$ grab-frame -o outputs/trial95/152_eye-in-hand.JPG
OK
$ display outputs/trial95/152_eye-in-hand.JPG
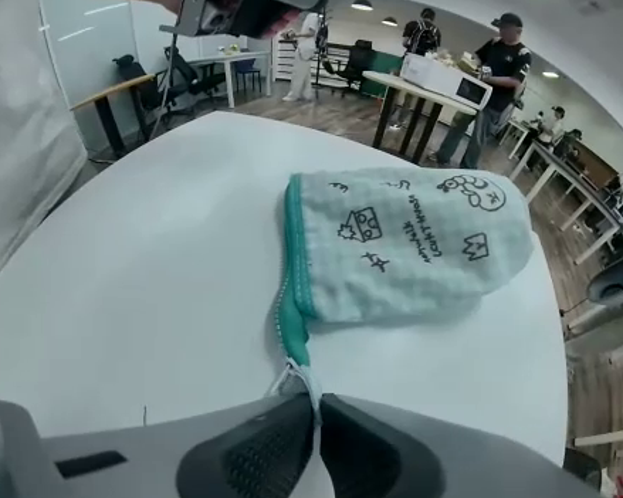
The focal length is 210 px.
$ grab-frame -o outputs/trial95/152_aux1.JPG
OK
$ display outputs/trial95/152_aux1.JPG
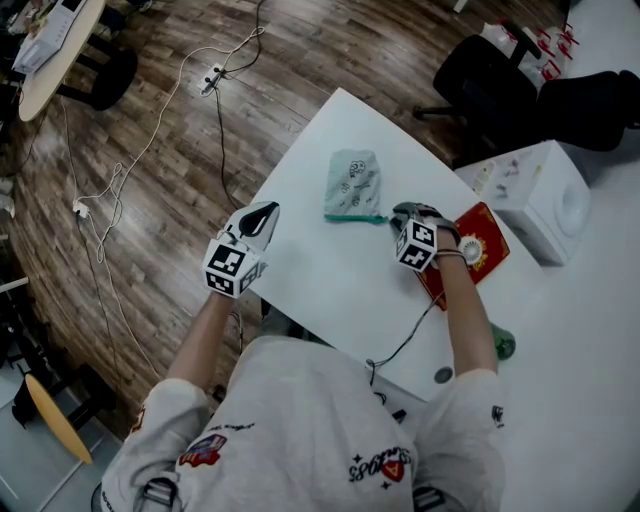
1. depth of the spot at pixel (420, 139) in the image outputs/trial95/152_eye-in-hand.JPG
roughly 1829 millimeters
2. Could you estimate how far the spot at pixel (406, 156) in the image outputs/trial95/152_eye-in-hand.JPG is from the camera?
roughly 2267 millimeters
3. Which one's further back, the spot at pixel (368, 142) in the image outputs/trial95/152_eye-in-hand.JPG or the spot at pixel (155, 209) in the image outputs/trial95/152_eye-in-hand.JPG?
the spot at pixel (368, 142) in the image outputs/trial95/152_eye-in-hand.JPG
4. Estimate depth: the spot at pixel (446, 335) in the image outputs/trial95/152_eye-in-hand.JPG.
roughly 131 millimeters
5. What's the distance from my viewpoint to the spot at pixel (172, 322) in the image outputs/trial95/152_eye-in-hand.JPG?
roughly 123 millimeters
